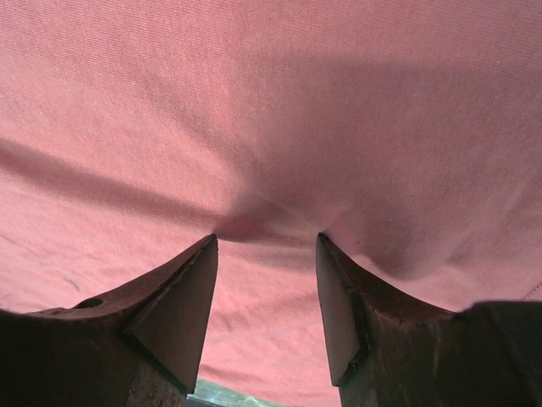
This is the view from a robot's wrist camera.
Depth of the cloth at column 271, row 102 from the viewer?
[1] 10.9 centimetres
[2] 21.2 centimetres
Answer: [1] 10.9 centimetres
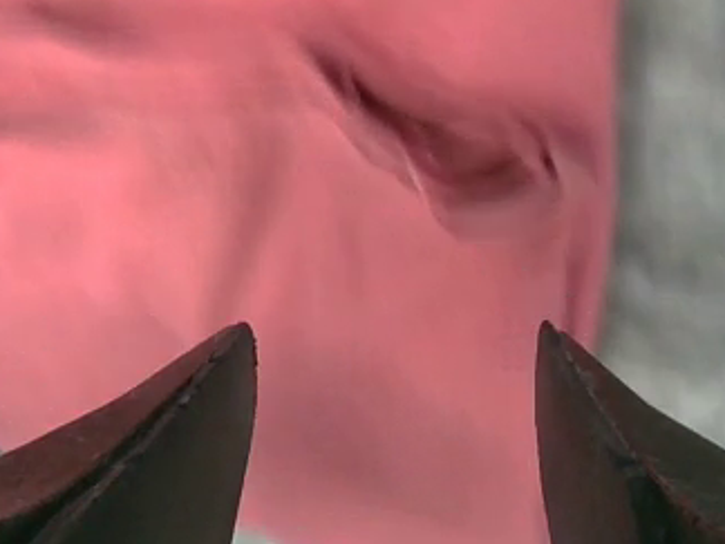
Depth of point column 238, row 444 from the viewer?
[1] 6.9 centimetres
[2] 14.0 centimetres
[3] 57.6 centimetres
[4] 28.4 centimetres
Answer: [2] 14.0 centimetres
